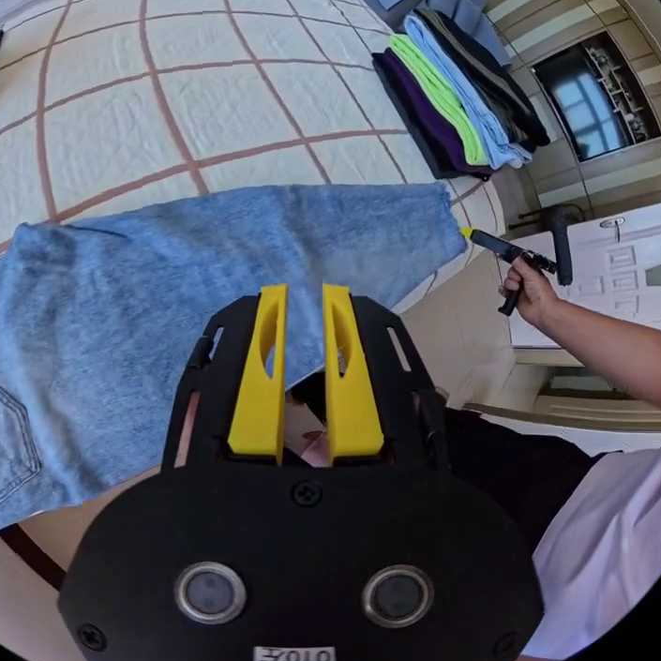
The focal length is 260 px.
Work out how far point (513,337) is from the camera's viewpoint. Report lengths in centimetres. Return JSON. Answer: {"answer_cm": 252.0}
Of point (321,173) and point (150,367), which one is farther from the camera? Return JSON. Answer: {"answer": "point (321,173)"}
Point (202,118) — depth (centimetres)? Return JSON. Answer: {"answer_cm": 30.2}
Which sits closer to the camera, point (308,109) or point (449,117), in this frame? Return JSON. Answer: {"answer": "point (308,109)"}
